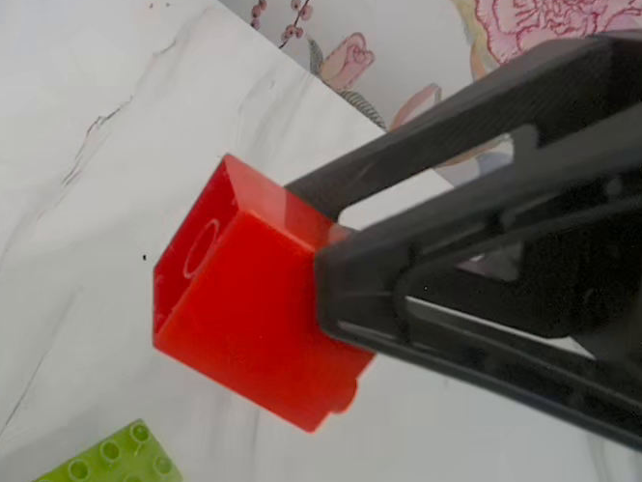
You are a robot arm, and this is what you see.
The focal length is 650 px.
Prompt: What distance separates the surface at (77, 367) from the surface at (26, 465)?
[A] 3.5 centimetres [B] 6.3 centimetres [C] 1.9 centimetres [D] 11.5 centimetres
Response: B

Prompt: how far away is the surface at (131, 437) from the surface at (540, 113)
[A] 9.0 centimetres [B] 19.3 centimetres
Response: B

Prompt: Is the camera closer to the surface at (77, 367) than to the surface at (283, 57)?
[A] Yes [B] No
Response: A

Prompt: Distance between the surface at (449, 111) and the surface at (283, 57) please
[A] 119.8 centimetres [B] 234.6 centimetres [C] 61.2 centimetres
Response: C

